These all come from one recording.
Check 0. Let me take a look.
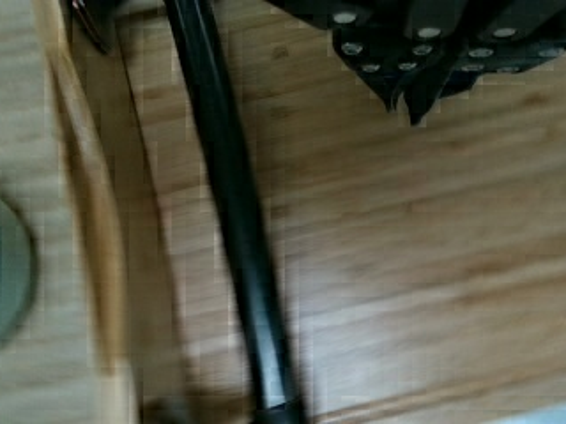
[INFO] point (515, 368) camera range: 30 centimeters
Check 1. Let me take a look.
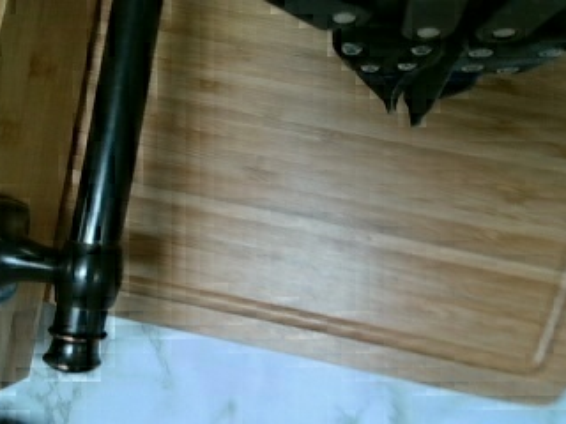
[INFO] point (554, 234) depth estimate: 28 centimeters
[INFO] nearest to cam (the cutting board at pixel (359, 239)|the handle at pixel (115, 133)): The handle
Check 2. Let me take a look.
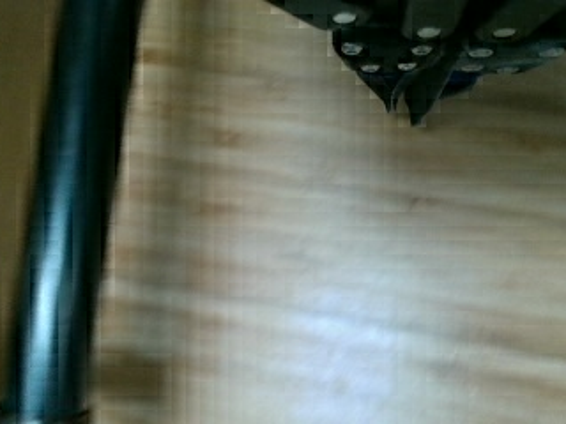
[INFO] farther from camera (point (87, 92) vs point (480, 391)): Point (480, 391)
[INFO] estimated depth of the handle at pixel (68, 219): 14 centimeters
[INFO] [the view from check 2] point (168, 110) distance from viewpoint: 22 centimeters
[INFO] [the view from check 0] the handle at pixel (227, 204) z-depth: 25 centimeters
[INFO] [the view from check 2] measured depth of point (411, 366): 19 centimeters
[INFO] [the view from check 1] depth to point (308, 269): 30 centimeters
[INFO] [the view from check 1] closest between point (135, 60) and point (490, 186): Point (135, 60)
